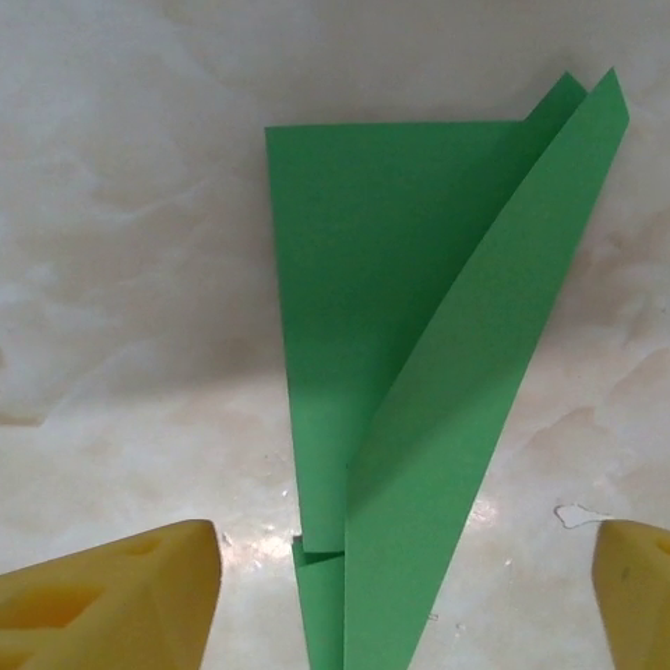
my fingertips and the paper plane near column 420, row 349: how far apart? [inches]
1.5 inches
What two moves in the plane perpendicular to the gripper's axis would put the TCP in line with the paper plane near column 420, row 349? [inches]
right: 0.1 inches and up: 0.9 inches
